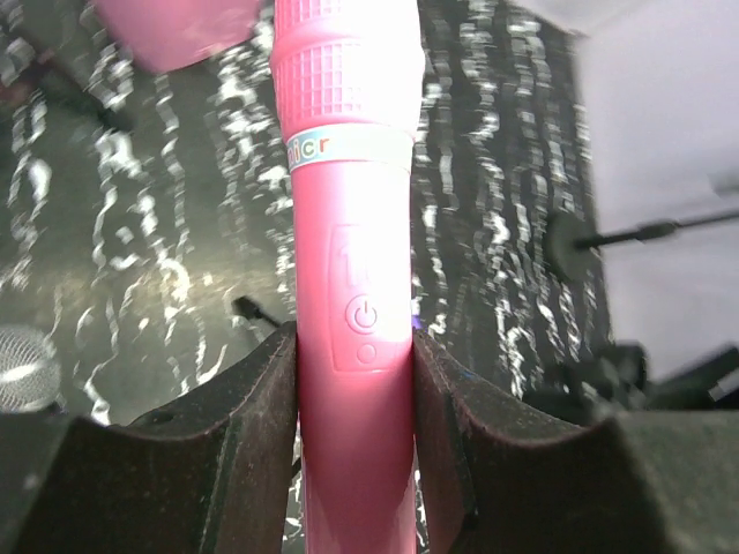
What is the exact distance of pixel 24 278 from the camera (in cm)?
30.1

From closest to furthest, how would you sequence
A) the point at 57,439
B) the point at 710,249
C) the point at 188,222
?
the point at 57,439
the point at 188,222
the point at 710,249

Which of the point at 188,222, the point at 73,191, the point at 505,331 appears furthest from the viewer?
the point at 505,331

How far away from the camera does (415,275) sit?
0.501m

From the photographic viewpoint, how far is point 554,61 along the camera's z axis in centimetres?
73.2

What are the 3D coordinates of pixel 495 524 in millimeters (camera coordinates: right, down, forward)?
(19, 34, 63)

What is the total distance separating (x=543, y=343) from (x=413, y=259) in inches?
9.85

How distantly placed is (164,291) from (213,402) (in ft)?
0.975

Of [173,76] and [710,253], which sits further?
[710,253]

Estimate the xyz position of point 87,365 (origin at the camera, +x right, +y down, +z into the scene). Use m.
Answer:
(-0.193, 0.060, 0.316)

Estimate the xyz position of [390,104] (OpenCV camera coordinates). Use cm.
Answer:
(0.8, -4.6, 11.8)

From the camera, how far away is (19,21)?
1.041ft

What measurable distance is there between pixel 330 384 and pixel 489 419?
0.054 meters

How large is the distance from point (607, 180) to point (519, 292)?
1.046 ft

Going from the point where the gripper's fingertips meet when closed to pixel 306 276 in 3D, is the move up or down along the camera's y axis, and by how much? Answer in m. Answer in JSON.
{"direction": "up", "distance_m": 0.019}

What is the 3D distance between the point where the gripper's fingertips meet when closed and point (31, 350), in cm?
23.6

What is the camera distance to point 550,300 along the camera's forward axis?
2.101 ft

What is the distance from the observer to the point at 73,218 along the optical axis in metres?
0.322

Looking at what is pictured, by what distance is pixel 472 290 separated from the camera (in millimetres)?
551

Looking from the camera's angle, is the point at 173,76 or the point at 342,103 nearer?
the point at 342,103

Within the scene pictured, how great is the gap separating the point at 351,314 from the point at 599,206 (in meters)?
0.771

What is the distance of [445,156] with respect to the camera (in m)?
0.552

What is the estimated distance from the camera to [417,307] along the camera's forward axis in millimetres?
498

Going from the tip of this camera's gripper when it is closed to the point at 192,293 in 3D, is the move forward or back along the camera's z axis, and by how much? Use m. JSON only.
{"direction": "forward", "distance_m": 0.214}

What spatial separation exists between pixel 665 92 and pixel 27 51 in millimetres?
813

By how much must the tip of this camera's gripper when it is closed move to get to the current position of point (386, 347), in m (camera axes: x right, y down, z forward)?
(0.009, 0.000, -0.029)

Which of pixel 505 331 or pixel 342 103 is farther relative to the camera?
pixel 505 331
